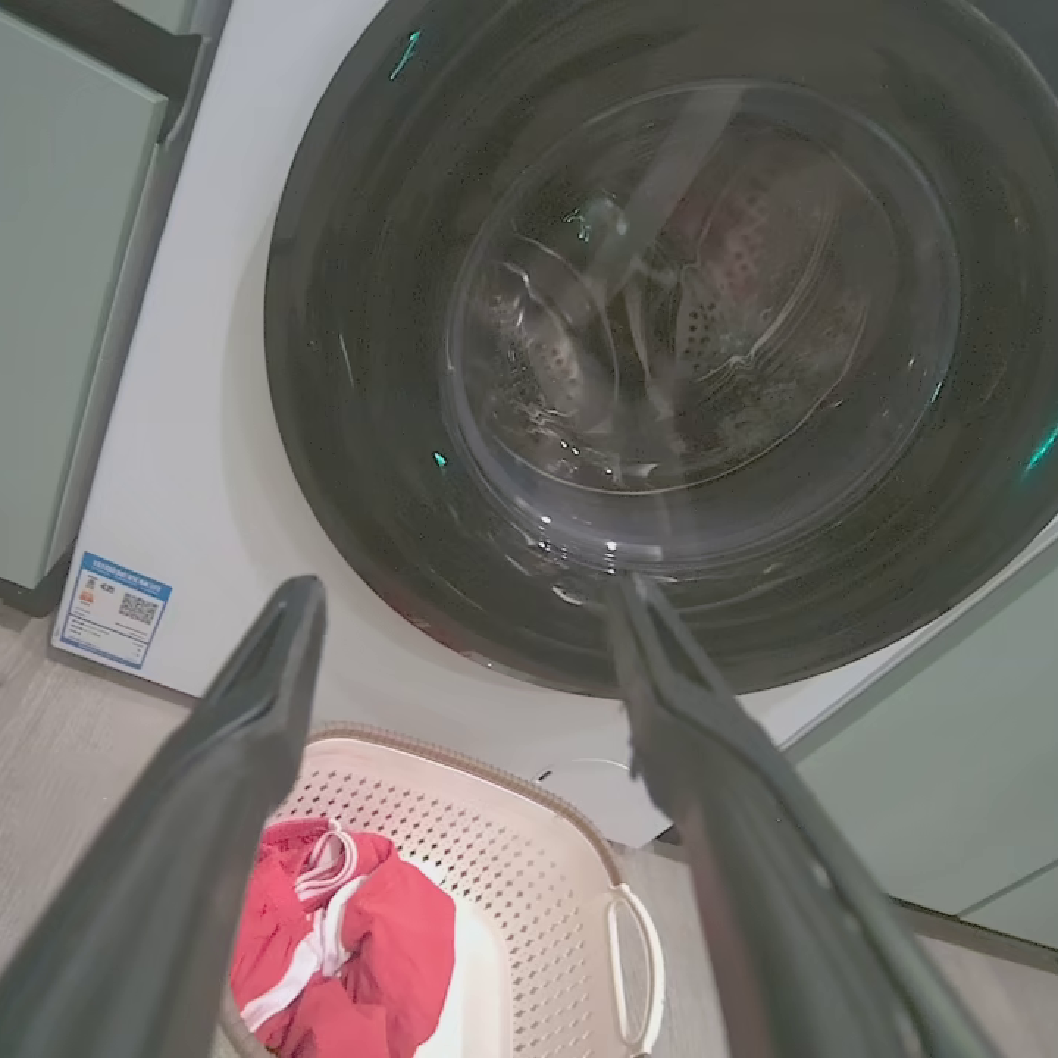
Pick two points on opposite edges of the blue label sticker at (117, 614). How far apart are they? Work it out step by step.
Actual size ~ 6.9 cm
Endpoints: (72, 596), (155, 629)
Size in the image = sqrt((155 - 72)**2 + (629 - 596)**2) = 89 px
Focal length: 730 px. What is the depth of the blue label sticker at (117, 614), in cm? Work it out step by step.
Depth = focal length * actual size / size in the image = 730 * 6.9 / 89 = 56.6 cm
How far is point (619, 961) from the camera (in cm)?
52.3
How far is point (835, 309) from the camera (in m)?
0.434
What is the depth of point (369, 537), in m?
0.478
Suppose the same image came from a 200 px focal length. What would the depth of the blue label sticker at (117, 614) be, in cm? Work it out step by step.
Depth = focal length * actual size / size in the image = 200 * 6.9 / 89 = 15.5 cm
